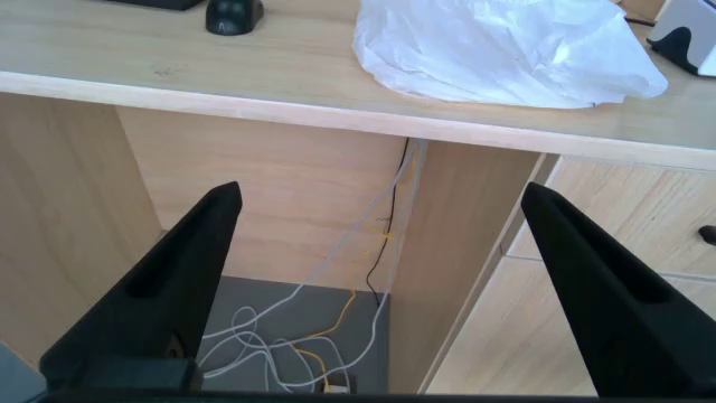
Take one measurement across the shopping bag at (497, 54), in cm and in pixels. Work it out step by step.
Actual size ≈ 22.3 cm
Edges: (356, 54), (647, 54)
Size in the image = 647 - 356 = 291 px
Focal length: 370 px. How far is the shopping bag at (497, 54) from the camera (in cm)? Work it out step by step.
Depth = focal length × actual size / size in the image = 370 × 22.3 / 291 = 28.4 cm
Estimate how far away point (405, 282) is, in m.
0.951
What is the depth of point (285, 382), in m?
1.065
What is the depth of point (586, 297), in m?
0.096
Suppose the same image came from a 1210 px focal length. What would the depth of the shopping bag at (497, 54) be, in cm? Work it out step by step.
Depth = focal length × actual size / size in the image = 1210 × 22.3 / 291 = 92.7 cm
